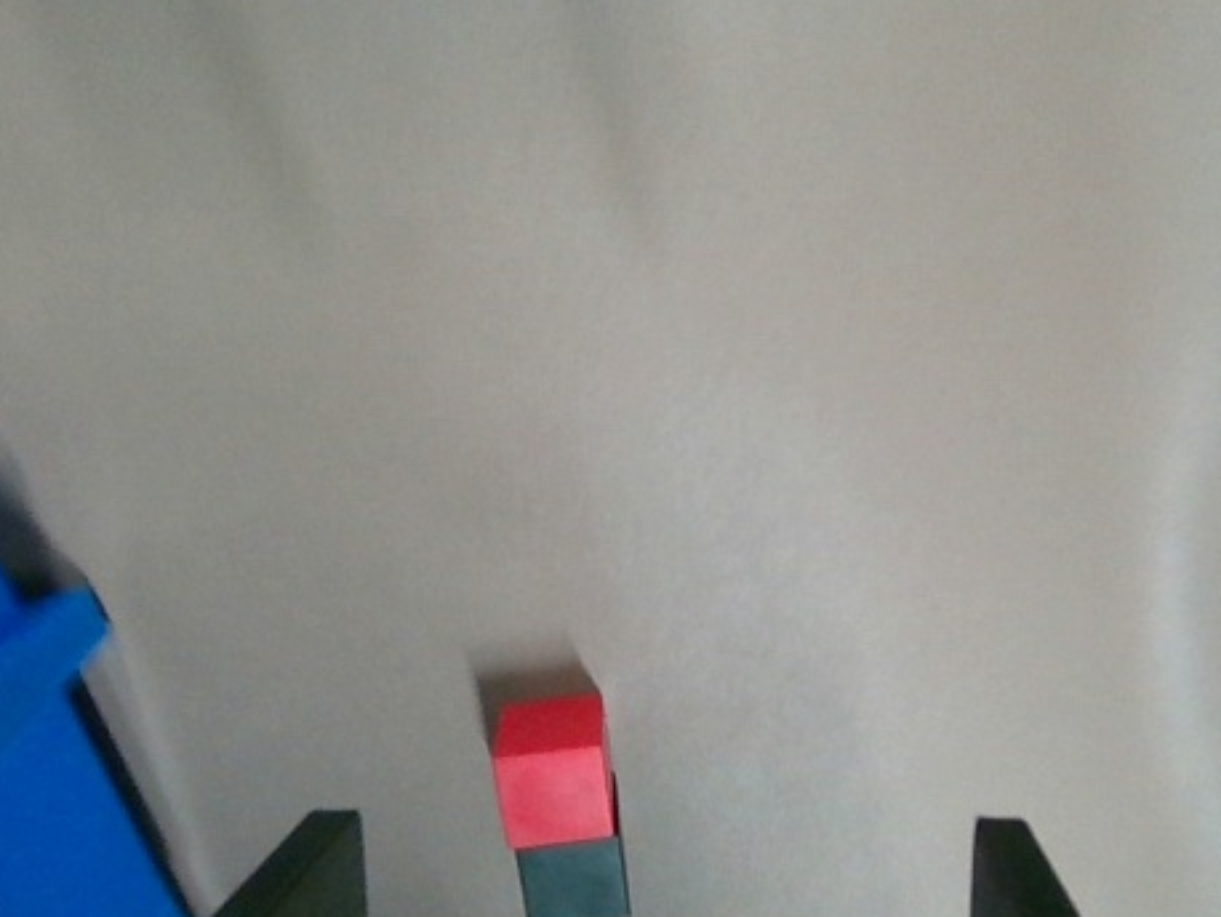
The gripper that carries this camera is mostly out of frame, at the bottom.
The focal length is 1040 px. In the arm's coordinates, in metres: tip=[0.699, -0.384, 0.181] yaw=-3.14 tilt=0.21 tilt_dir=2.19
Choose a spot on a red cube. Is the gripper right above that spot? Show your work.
Red cube: at (553, 745)
Where the gripper would land: (635, 543)
Gap right in the picture ≈ -0.029 m
Gap up in the picture ≈ -0.061 m
Picture right, in the arm's axes = (cos(yaw), sin(yaw)) = (cos(-3.14), sin(-3.14)) = (-1.000, -0.002)
Picture up, in the arm's axes = (-sin(yaw), cos(yaw)) = (0.002, -1.000)
Move = gap right · picture right + gap up · picture up = -0.029 · (-1.000, -0.002) + (-0.061) · (0.002, -1.000) = (0.029, 0.061) m
Goal = tip + move = (0.699, -0.384) + (0.029, 0.061) = (0.728, -0.323) m
Length of the move = √(0.029² + 0.061²) = 0.068 m
Lined up (within 0.02 m)? 0.068 ≥ 0.02, so no
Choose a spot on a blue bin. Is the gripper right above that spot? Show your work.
Blue bin: at (14, 865)
Where the gripper would land: (635, 543)
Gap right in the picture ≈ -0.211 m
Gap up in the picture ≈ -0.102 m
Picture right, in the arm's axes = (cos(yaw), sin(yaw)) = (cos(-3.14), sin(-3.14)) = (-1.000, -0.002)
Picture up, in the arm's axes = (-sin(yaw), cos(yaw)) = (0.002, -1.000)
Move = gap right · picture right + gap up · picture up = -0.211 · (-1.000, -0.002) + (-0.102) · (0.002, -1.000) = (0.211, 0.102) m
Goal = tip + move = (0.699, -0.384) + (0.211, 0.102) = (0.910, -0.282) m
Length of the move = √(0.211² + 0.102²) = 0.234 m
Lined up (within 0.02 m)? 0.234 ≥ 0.02, so no
